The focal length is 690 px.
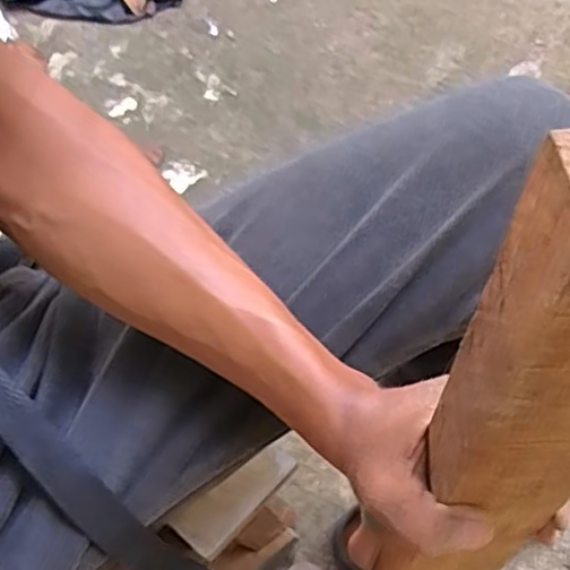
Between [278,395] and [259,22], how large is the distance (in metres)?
0.999

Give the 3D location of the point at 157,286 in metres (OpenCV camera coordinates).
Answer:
(-0.061, 0.003, 0.361)

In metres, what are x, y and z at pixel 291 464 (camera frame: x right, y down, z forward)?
(0.007, 0.147, 0.553)

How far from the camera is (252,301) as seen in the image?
1.189 ft

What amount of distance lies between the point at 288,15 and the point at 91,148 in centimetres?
94.5

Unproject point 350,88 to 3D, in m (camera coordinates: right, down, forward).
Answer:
(0.110, -0.303, 1.123)

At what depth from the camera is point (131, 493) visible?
0.394 meters

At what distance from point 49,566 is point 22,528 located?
0.025 m

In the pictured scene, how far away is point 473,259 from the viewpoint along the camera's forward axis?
387 mm

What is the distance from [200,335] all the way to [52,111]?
128 millimetres

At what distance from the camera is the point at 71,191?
0.362 meters

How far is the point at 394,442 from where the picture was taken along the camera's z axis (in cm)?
30.2

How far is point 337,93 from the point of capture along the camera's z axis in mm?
1121

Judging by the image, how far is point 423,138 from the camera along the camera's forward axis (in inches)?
16.03

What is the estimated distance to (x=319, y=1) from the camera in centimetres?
123.7

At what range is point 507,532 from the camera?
0.306 metres

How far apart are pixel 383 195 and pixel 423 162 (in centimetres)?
3.0

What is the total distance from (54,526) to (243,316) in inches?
6.26
